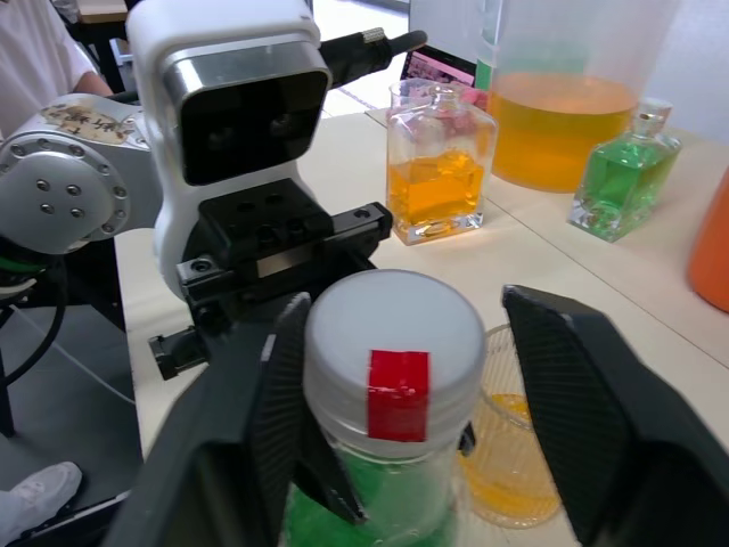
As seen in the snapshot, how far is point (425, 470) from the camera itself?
0.095 meters

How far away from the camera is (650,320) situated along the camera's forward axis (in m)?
0.365

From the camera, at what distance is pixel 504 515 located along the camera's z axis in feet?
0.781

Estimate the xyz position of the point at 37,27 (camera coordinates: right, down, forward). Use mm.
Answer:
(-620, -456, 838)

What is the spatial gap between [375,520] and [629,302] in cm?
36.0

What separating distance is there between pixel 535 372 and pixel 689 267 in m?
0.401

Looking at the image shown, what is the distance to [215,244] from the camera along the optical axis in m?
0.134

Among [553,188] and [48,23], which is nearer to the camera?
[553,188]

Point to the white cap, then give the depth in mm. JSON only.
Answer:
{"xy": [394, 331], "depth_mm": 88}

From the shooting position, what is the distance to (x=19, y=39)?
0.791 meters

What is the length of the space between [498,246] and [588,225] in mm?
101

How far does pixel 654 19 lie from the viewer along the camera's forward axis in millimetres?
438

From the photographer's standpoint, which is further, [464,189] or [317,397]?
[464,189]

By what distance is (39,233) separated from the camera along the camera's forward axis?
205 mm

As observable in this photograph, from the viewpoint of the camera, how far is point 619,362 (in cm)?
6.5

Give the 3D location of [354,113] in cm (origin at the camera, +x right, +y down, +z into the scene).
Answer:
(-1.5, -25.4, 73.0)

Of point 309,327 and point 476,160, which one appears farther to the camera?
point 476,160
